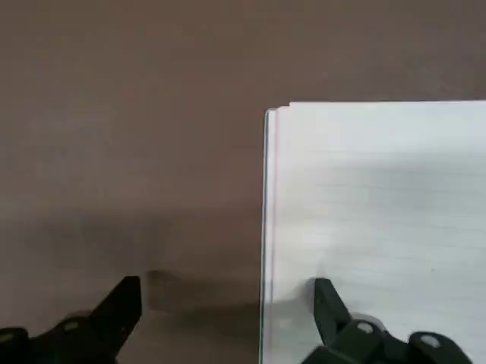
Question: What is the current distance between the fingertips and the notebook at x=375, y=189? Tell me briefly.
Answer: The gap is 3.4 in.

